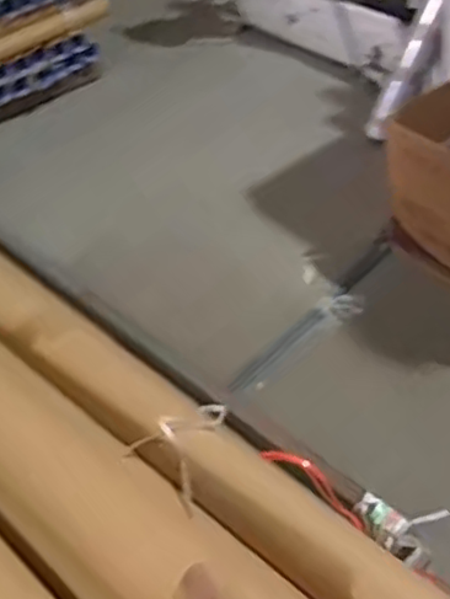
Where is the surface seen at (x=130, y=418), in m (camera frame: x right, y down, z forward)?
(-0.104, 0.135, 0.866)

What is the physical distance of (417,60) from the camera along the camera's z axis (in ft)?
7.62

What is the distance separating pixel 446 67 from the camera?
7.338ft

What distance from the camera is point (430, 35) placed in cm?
223.2

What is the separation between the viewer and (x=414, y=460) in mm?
1584

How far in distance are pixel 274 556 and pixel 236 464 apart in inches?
4.09

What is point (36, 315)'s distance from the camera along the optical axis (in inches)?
41.29

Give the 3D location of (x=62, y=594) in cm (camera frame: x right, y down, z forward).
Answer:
(-14.3, 26.5, 69.4)

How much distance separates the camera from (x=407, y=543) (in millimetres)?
857

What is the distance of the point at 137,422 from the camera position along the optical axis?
862 millimetres

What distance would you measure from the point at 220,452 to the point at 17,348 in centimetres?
36.1

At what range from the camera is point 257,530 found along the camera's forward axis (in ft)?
2.39

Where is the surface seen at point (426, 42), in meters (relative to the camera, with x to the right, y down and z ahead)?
(0.639, -0.818, 2.256)

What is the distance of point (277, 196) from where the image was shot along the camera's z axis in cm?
237.2
